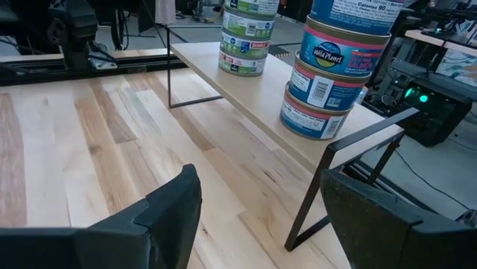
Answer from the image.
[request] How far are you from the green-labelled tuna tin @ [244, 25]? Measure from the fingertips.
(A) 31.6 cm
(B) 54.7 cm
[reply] (A) 31.6 cm
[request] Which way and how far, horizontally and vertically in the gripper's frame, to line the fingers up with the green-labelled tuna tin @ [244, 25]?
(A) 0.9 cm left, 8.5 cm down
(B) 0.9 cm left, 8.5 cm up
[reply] (B) 0.9 cm left, 8.5 cm up
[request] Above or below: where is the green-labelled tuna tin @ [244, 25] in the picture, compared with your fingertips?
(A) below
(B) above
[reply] (B) above
